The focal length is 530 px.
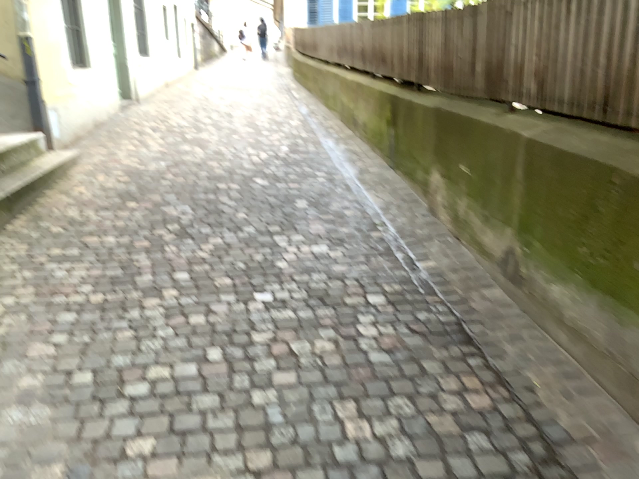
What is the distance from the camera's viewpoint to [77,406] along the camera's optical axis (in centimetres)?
200

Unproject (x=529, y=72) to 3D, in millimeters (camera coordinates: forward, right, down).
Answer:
(2740, 1106, -862)

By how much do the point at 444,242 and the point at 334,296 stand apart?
108 centimetres

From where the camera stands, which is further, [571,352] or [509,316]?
[509,316]

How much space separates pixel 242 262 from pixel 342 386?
1296 millimetres

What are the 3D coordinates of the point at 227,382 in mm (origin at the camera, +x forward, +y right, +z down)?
(2156, -352, 575)

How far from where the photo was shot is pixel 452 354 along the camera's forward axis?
238cm

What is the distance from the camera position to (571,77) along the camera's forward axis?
7.81ft

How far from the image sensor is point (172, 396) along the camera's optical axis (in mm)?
2064

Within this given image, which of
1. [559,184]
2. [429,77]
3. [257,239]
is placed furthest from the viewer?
[429,77]

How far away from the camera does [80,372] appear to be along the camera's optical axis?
7.19ft

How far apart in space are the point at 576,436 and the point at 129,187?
3.92 metres

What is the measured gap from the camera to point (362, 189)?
186 inches

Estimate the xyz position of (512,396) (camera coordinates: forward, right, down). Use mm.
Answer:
(2107, 782, 621)

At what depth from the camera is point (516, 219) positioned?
2.68 meters

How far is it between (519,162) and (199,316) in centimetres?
174

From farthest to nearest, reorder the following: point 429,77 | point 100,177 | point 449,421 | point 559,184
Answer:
point 100,177 → point 429,77 → point 559,184 → point 449,421

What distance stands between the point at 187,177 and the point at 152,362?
117 inches

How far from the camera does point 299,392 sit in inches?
83.2

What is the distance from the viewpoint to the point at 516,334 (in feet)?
8.23

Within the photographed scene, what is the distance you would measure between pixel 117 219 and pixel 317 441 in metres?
2.62

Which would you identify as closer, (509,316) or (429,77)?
(509,316)

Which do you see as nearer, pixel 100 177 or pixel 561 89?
pixel 561 89
